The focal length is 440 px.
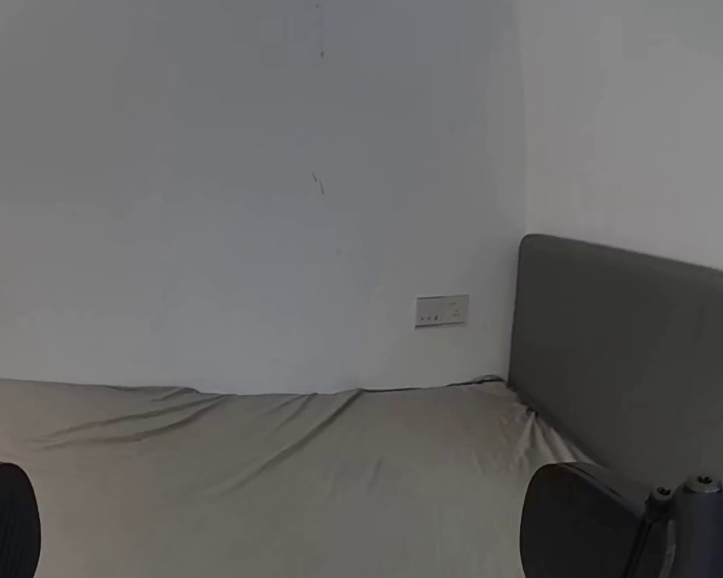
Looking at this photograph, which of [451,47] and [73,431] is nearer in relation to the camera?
[73,431]

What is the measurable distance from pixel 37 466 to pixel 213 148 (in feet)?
3.279

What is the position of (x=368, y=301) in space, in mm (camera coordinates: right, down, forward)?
(21, 38, 1354)

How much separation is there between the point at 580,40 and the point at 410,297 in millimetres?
914

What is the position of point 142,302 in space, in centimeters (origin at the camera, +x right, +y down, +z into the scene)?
(-67.1, 5.0, 122.6)

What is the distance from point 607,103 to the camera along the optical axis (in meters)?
0.936

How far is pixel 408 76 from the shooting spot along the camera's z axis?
122.9cm

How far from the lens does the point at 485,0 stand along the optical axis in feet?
3.981

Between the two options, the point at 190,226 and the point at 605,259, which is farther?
the point at 190,226

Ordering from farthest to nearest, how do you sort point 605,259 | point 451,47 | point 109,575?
point 451,47 > point 605,259 > point 109,575

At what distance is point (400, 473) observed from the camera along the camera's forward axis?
3.183 ft

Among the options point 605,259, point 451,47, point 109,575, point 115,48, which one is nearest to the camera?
point 109,575

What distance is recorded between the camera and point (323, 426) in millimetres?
1175

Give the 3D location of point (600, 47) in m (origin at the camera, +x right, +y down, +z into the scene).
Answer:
(0.641, -0.589, 0.910)

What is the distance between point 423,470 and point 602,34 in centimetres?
115.9

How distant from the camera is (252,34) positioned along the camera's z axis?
111.8 cm

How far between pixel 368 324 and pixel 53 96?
1253 millimetres

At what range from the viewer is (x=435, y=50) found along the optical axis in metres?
1.225

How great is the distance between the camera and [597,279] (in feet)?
3.219

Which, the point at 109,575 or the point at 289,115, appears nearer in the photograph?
the point at 109,575

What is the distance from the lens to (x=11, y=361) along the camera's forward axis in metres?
1.174

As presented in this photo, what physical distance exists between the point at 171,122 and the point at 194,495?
40.07 inches

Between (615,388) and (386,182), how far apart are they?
2.777 ft
